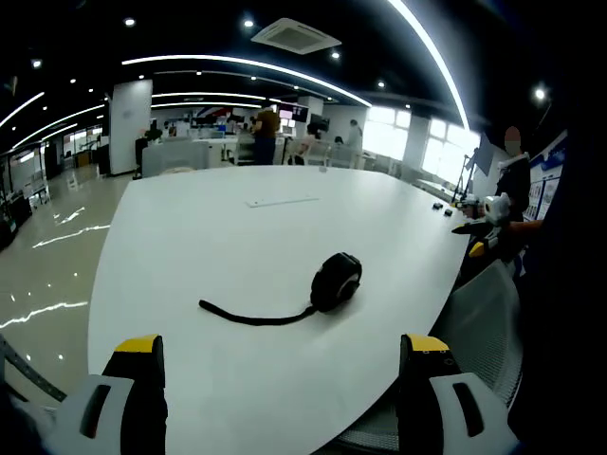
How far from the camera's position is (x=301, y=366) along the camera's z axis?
22.3cm

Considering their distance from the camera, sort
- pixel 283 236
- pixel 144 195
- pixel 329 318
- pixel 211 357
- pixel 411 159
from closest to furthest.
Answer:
pixel 211 357 < pixel 329 318 < pixel 283 236 < pixel 144 195 < pixel 411 159

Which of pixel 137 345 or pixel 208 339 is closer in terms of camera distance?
pixel 137 345

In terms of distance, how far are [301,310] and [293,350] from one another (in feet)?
0.24

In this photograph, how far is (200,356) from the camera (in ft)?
0.69

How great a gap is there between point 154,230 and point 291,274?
37.1cm

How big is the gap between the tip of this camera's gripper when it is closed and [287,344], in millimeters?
158

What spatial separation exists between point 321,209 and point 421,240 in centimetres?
37.3

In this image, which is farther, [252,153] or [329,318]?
[252,153]

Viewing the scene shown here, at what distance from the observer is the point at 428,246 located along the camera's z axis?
1.828ft

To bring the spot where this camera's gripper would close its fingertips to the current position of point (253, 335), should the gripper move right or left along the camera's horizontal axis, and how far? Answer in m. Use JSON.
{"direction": "left", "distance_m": 0.057}

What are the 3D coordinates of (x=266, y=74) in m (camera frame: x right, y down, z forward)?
(-0.691, -4.521, 4.072)

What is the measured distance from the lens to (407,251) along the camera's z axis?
0.51m

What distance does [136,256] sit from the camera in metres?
0.34

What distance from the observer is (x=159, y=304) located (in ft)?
0.85

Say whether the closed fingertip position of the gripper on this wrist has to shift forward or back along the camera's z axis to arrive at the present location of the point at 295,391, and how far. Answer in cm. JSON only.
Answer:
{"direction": "forward", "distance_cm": 7.5}

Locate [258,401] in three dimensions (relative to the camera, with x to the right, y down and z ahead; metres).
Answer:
(-0.039, 0.184, 0.174)

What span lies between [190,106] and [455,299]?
24.895ft

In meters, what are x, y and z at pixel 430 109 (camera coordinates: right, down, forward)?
(3.589, -3.414, 3.477)

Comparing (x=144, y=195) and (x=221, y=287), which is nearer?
(x=221, y=287)

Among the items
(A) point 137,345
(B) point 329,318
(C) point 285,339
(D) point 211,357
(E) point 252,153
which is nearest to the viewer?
(A) point 137,345

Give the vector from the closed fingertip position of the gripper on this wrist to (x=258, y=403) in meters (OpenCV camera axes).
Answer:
(-0.042, 0.127, 0.056)

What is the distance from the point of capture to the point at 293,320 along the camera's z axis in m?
0.28

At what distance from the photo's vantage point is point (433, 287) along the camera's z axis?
385 mm

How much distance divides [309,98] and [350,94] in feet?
5.51

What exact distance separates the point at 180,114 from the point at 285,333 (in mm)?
7393

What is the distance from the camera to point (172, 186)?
72.6 cm
